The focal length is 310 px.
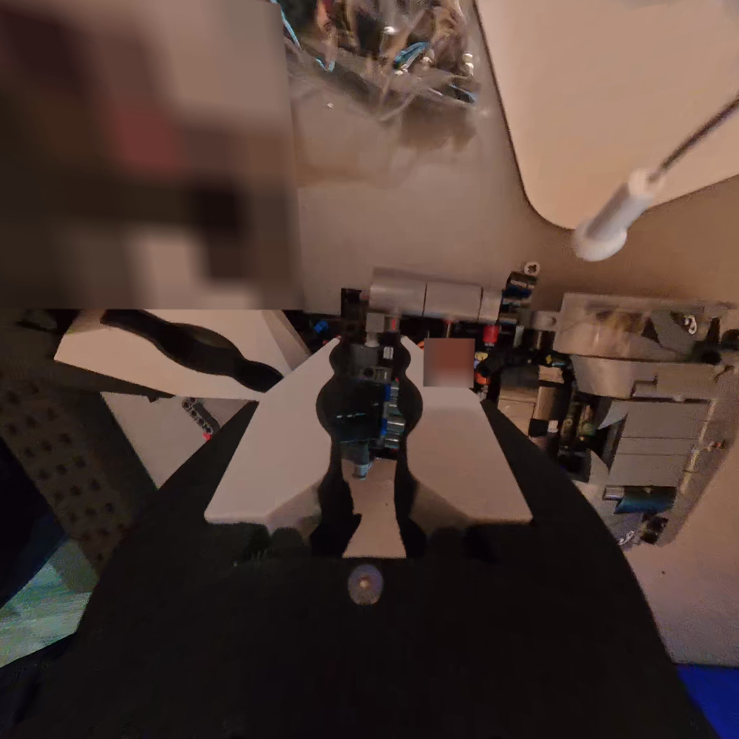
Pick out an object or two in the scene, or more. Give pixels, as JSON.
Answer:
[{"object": "white-tipped cord", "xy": [608, 225]}]

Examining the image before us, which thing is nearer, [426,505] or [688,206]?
[426,505]

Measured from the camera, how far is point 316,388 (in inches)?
3.86

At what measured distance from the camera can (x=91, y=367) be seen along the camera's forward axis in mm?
113

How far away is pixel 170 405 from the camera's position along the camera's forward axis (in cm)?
23.6

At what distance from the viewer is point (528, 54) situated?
0.453 ft

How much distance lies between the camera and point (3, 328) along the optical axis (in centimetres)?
9.5

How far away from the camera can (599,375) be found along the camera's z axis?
0.408ft

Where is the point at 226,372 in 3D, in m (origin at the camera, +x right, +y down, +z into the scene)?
(-0.060, 0.001, 0.131)

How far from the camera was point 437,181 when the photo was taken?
0.16 meters

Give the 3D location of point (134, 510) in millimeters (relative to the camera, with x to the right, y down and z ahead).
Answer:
(-192, 115, 253)

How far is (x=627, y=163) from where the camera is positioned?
142mm

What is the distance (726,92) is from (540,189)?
0.07 m

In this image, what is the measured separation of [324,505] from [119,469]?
0.870ft

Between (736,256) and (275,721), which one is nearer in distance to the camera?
(275,721)

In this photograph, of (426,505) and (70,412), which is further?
(70,412)

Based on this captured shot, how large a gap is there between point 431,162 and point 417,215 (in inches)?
1.01

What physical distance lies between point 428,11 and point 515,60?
0.05m
